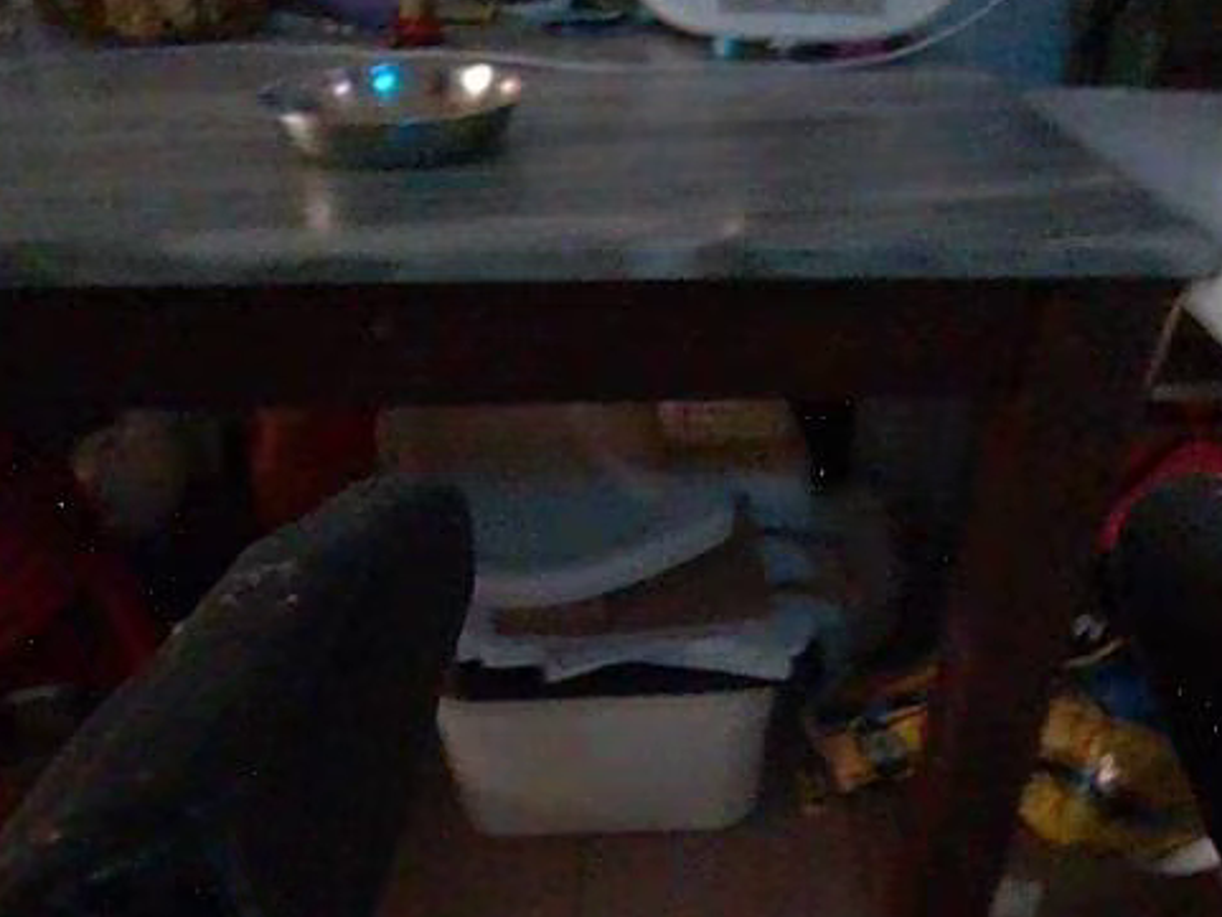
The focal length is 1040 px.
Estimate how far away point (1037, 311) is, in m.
0.469
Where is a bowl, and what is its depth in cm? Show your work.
Position in the image: (423, 123)
Edges: (275, 114), (511, 114)
Apparent span = 511 - 275 = 236 px
Actual span ≈ 11.5 cm
Depth = focal length * actual span / apparent span = 1040 * 11.5 / 236 = 50.7 cm
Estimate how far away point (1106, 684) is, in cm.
90.0
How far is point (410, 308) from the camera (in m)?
0.430
